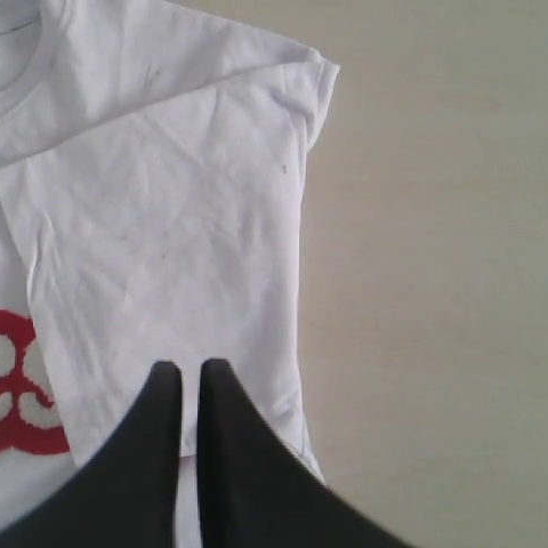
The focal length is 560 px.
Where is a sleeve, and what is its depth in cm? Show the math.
Pixel: (155, 223)
Edges: (17, 248), (298, 258)
Apparent span = √((298 − 17)² + (258 − 248)²) = 281 px
Real span ≈ 14.5 cm
Distance from the camera = focal length × real span / apparent span = 560 × 14.5 / 281 = 28.9 cm
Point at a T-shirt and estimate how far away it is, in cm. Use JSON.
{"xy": [69, 176], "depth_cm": 29.9}
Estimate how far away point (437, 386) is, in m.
0.268
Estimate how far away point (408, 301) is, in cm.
27.7
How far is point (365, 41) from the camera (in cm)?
30.9
